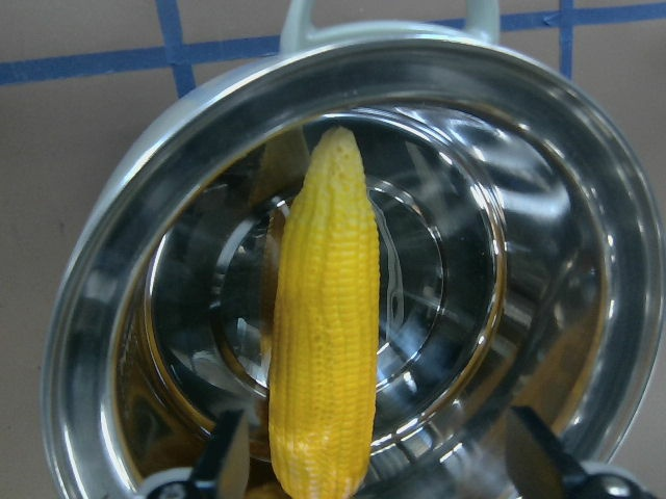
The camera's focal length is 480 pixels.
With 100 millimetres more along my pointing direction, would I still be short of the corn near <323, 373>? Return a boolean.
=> False
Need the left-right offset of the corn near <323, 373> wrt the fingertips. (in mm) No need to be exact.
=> Left by 18 millimetres
